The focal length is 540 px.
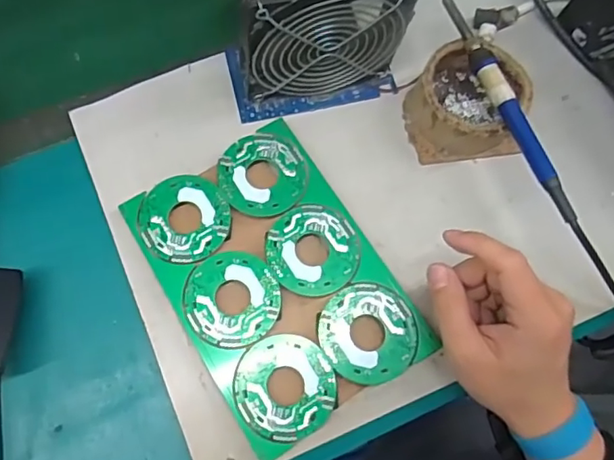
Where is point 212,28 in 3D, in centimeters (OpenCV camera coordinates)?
(-9.1, -19.4, 50.5)

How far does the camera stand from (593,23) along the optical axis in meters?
0.466

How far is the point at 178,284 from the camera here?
391 mm

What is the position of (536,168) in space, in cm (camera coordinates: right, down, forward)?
(16.4, -4.5, 40.4)

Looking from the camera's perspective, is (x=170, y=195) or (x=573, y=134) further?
(x=573, y=134)

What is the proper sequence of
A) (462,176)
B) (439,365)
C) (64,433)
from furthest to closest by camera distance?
(462,176) → (439,365) → (64,433)

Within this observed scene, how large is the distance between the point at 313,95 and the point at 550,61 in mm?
211

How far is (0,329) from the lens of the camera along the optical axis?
0.337 metres

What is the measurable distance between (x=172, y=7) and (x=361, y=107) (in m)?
0.212

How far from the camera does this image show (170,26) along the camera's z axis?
499 mm

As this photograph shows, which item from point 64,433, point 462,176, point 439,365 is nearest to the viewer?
point 64,433

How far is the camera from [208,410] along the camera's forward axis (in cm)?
38.0

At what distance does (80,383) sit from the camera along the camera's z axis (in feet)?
1.236

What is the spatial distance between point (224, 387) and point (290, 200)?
146 millimetres

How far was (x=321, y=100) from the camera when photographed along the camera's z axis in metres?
0.455

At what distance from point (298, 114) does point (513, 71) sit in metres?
0.172

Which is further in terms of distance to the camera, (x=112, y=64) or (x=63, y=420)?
(x=112, y=64)

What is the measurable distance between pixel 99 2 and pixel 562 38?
0.422 m

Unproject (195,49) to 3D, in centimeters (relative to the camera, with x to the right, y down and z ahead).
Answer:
(-10.5, -17.1, 49.7)

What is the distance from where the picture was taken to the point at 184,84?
45.0cm

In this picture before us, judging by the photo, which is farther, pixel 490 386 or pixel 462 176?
pixel 462 176

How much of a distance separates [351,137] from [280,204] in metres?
0.090

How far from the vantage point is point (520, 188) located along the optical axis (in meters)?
0.442
